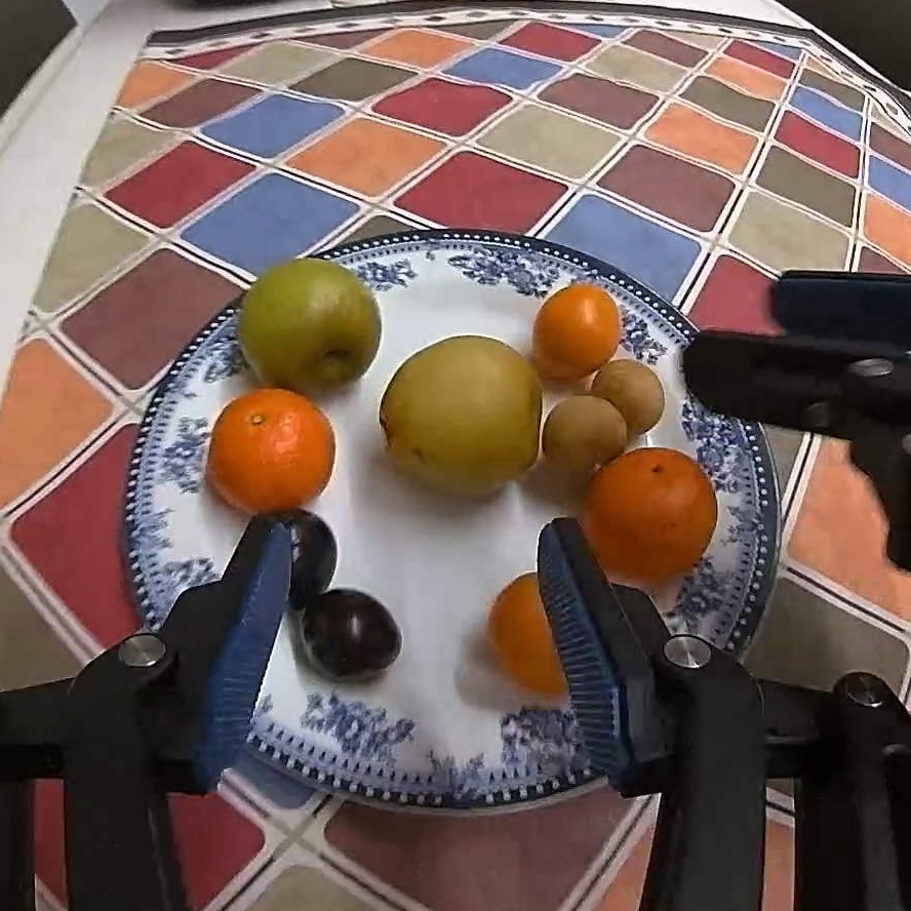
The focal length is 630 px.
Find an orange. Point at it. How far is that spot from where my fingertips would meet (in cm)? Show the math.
Where the fingertips would meet: at (412, 537), depth ≈ 13.1 cm
Orange: at (269, 461), depth ≈ 17.6 cm
Forward = object depth − fingertip depth = 17.6 − 13.1 = 4.5 cm
Right of the fingertips ≈ -4.1 cm
Down from the fingertips ≈ -1.0 cm
Straight-line distance = √(forward² + right² + down²) = √(4.5² + (-4.1)² + (-1.0)²) = 6.2 cm
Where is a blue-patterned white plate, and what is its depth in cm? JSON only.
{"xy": [440, 734], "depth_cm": 14.6}
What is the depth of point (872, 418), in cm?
7.5
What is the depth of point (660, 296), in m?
0.239
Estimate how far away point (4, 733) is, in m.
0.063
